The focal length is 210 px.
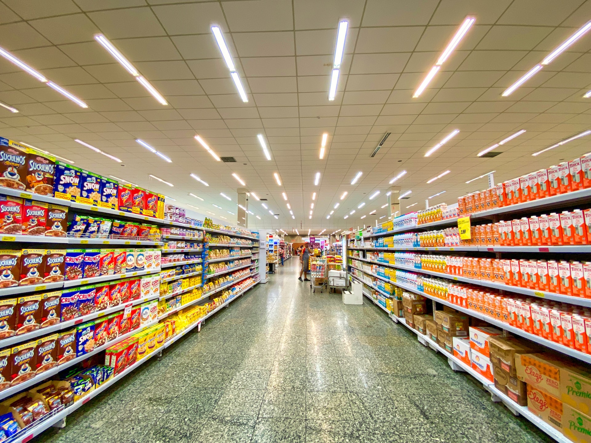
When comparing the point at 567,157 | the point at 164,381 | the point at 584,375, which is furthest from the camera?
the point at 567,157

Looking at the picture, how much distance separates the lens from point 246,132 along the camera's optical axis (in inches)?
211

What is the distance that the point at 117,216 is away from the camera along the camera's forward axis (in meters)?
2.71

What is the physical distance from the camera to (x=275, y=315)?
177 inches

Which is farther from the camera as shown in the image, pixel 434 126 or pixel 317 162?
pixel 317 162

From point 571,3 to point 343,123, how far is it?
332 cm

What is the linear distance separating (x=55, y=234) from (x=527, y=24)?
5.90 metres

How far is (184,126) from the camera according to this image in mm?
5145

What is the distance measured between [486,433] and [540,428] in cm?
34

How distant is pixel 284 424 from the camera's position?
1.71m

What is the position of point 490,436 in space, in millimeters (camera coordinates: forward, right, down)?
(1584, 1469, 1615)

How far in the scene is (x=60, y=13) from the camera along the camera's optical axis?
2.69 m

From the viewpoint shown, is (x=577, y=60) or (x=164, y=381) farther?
(x=577, y=60)

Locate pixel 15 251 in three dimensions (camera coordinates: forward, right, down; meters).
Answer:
(1.52, -2.03, 0.22)

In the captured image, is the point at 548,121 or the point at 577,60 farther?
the point at 548,121

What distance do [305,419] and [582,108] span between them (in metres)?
7.73

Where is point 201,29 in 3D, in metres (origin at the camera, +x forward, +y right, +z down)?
(2.86, -1.27, -2.62)

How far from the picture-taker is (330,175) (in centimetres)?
859

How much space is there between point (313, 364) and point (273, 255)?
11.1m

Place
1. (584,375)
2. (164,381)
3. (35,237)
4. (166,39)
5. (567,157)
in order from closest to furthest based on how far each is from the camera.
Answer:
1. (584,375)
2. (35,237)
3. (164,381)
4. (166,39)
5. (567,157)

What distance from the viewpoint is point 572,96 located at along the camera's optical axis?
4.11m

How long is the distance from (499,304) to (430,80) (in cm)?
373

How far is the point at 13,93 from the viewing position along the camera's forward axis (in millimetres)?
4062
